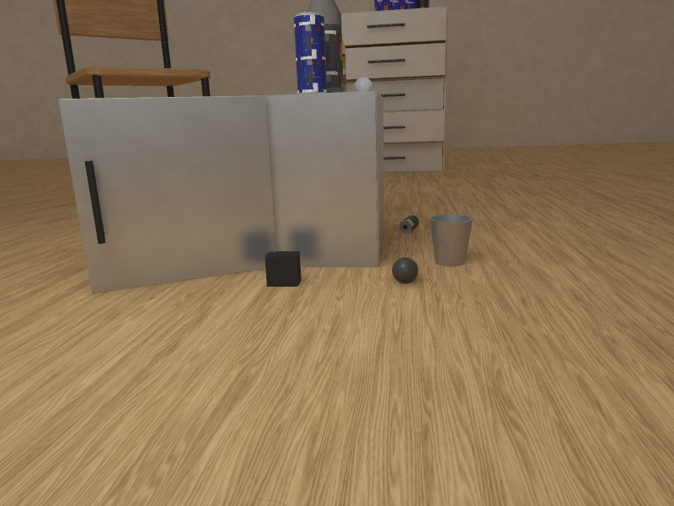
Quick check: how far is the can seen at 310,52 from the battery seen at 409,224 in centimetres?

Measured point to point, the can seen at 310,52 and the battery seen at 409,224 are 45.4 cm apart.

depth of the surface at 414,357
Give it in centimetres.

The camera depth at the surface at 414,357 is 55.6 cm.

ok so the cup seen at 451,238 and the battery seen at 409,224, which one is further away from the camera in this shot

Measured from the camera, the farther of the cup seen at 451,238 and the battery seen at 409,224 is the battery.

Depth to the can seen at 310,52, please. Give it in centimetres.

Relative to the camera, the can seen at 310,52 sits at a depth of 85.3 cm.

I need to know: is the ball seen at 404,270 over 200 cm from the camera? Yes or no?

No

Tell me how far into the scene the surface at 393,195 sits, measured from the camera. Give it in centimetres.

Along the camera's viewing axis, the surface at 393,195 is 173.6 cm out.

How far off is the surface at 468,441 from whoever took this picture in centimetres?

The image puts the surface at 468,441 at a depth of 41.0 cm.

